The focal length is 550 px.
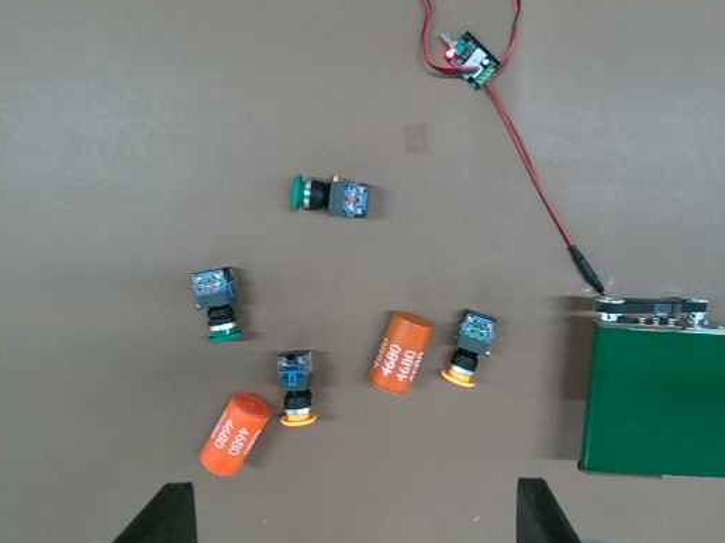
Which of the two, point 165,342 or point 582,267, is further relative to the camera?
point 165,342

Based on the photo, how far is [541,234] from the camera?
57.3cm

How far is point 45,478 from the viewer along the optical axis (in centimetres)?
66.4

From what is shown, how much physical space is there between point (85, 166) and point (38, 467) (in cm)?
36.2

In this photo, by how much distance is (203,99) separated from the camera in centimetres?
58.7

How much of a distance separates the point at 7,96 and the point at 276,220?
1.030 ft

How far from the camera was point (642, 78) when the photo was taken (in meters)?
0.541

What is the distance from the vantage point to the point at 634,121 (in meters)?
0.547

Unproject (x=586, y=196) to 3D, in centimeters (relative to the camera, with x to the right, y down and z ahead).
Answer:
(23.6, -7.9, 56.2)

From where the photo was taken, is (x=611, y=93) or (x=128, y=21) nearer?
(x=611, y=93)

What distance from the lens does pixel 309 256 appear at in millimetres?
602

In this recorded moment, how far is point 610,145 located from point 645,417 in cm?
27.9

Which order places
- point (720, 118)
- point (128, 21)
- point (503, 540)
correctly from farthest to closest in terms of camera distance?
point (503, 540)
point (128, 21)
point (720, 118)

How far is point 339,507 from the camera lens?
25.07 inches

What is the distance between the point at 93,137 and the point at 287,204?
0.221 metres

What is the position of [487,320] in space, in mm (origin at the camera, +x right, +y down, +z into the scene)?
(132, 51, 565)

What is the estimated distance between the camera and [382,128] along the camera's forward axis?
57.4 centimetres

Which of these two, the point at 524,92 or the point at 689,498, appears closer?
the point at 524,92

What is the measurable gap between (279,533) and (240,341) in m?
0.240

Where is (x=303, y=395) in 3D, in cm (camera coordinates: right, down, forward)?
(-6.4, 13.6, 59.4)

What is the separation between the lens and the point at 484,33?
550mm

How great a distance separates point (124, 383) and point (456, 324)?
387 mm

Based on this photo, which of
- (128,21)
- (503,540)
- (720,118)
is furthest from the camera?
(503,540)
